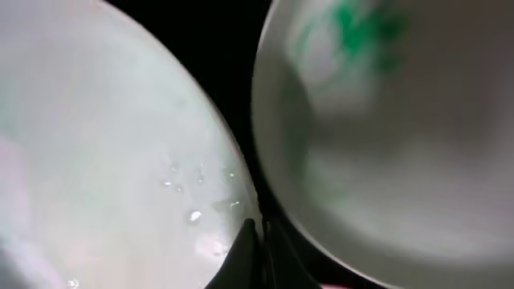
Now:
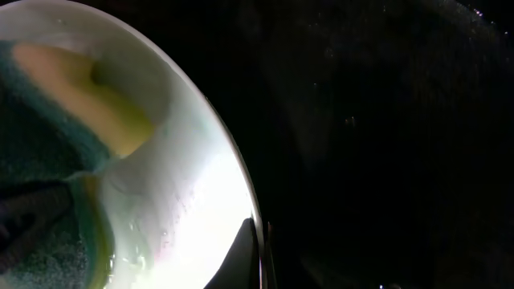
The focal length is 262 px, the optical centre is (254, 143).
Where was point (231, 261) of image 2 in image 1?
on the gripper
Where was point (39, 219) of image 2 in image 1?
moved
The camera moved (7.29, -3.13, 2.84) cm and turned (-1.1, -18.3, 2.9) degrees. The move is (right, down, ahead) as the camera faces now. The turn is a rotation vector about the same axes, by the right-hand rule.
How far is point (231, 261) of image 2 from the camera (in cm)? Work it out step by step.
Match in image 1: it moves with the camera, so can't triangulate
Depth by eye ≈ 6.4 cm
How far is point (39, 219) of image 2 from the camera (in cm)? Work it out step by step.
Match in image 1: it moved, so can't triangulate
Depth by eye ≈ 10.4 cm
